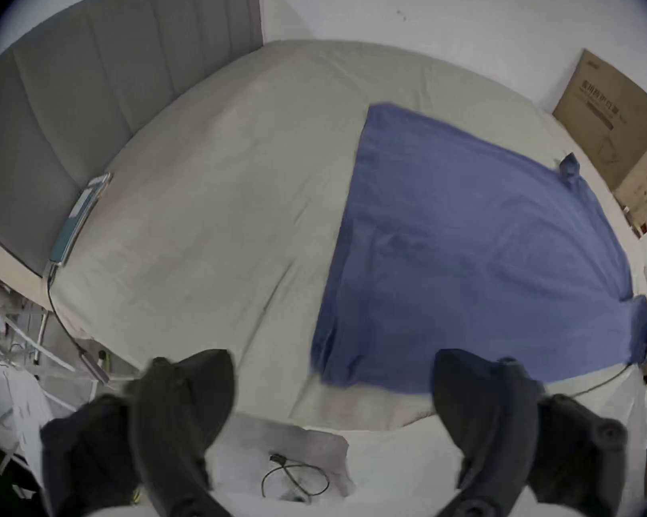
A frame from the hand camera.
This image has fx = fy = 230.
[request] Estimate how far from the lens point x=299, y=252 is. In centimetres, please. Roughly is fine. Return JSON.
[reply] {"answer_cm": 20}
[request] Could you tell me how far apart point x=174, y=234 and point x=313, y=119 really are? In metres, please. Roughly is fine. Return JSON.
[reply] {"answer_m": 0.25}
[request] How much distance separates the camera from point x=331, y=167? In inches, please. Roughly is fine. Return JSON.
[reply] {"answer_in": 10}
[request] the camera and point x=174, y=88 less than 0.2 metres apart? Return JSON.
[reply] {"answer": false}
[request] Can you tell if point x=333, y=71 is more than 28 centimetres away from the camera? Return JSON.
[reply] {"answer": true}
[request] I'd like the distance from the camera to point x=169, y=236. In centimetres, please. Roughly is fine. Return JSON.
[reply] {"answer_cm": 20}
